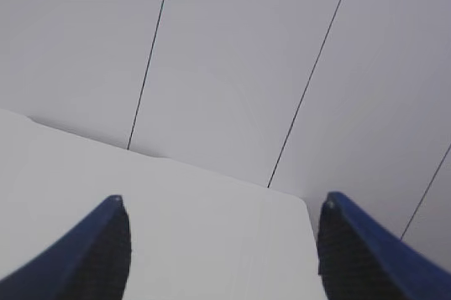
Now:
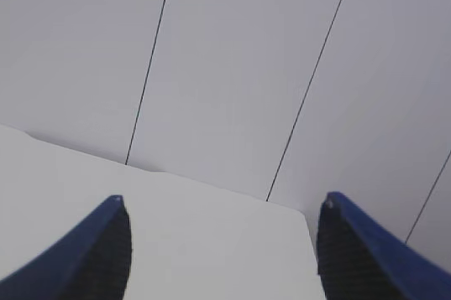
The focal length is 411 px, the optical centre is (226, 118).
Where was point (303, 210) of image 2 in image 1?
[304, 198]
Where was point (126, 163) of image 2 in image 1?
[128, 148]
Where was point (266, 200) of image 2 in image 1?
[267, 187]
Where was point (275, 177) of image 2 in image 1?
[275, 166]
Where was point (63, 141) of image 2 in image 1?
[64, 126]
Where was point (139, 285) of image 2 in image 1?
[140, 269]
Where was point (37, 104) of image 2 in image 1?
[39, 89]
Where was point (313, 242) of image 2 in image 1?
[312, 231]
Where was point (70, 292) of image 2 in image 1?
on the gripper
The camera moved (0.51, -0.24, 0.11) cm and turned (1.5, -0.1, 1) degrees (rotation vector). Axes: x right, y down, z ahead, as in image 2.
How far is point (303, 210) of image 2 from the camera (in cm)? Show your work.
Same point in image 1: (304, 198)
Lens distortion: small
Corrected for the turn = (304, 198) rotated by (-1.5, 0.1, -1) degrees = (307, 208)
Shift in x = 307 - 303 = 4 px, too small to triangulate
Depth by eye ~ 112.4 cm
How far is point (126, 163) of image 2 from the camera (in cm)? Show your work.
Same point in image 1: (128, 148)
Lens distortion: small
Corrected for the turn = (128, 148) rotated by (-1.5, 0.1, -1) degrees = (129, 161)
Shift in x = 129 - 126 = 3 px, too small to triangulate
Depth by eye ~ 111.2 cm
